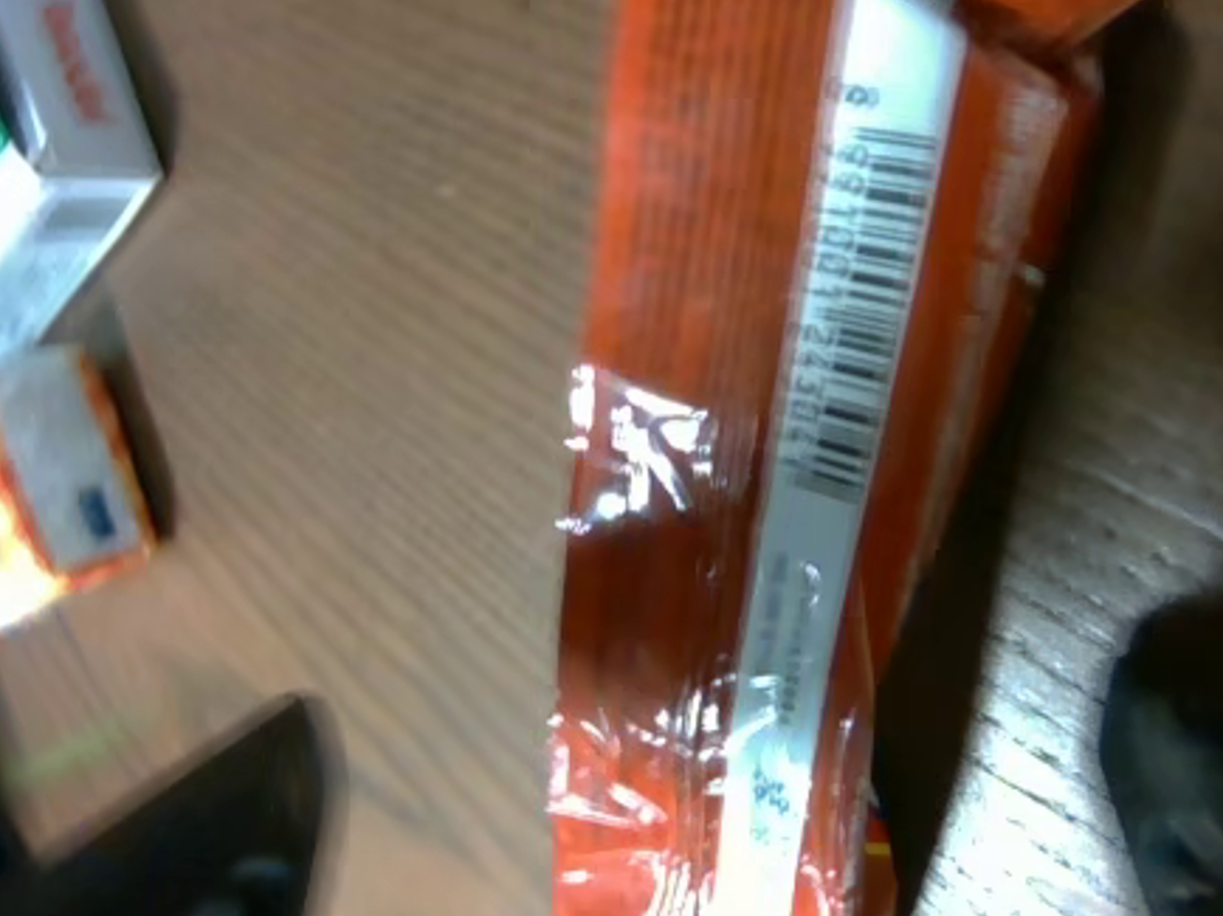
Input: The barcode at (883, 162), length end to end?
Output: 34 millimetres.
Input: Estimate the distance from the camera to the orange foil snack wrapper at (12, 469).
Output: 196 millimetres.
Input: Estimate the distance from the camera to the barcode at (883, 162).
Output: 79 millimetres.
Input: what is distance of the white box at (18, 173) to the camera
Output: 167 millimetres.
